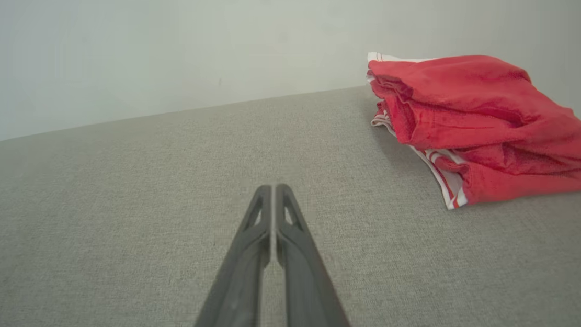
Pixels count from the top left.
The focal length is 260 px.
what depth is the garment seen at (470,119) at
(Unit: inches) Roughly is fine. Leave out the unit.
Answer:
8
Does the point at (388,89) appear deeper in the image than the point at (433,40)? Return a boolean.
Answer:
False
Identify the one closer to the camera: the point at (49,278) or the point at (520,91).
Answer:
point at (49,278)
